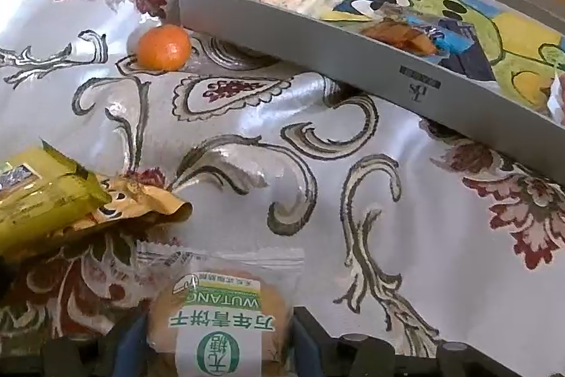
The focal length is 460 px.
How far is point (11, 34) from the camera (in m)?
0.28
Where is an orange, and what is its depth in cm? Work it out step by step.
Position in the image: (163, 47)
Edge pixels: (136, 47), (190, 47)
Size in the image = 190 - 136 = 54 px
Real size: about 3.6 cm
Distance from the camera = focal length * real size / size in the image = 460 * 3.6 / 54 = 30.7 cm
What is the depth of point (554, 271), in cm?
17.9
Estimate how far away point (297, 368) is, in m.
0.12
